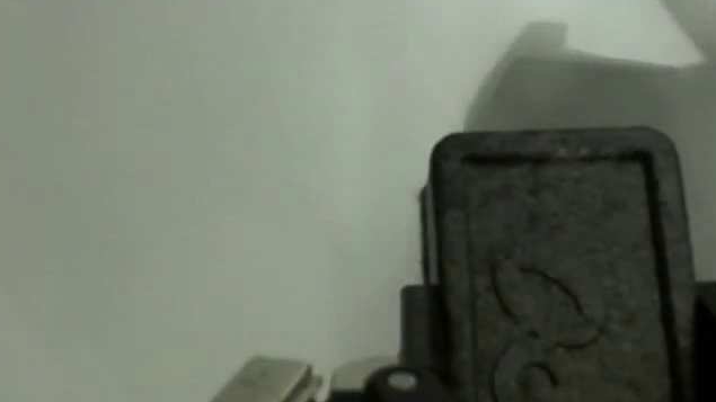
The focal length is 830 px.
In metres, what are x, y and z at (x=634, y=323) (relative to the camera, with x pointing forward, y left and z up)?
(0.150, -0.052, -0.023)

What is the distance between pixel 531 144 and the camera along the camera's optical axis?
168mm

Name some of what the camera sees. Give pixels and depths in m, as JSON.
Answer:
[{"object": "dark rectangular block", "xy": [564, 228], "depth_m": 0.161}]

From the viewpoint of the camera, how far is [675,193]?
163mm

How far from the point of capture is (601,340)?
0.488 feet

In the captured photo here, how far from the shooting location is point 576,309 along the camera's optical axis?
153mm

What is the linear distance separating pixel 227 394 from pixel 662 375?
3.08 inches

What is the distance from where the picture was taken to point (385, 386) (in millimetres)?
120

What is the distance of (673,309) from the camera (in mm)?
150

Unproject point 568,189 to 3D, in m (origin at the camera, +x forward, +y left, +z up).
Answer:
(0.165, -0.043, 0.002)

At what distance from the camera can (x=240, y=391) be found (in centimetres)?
11.7

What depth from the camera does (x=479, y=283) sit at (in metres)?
0.156
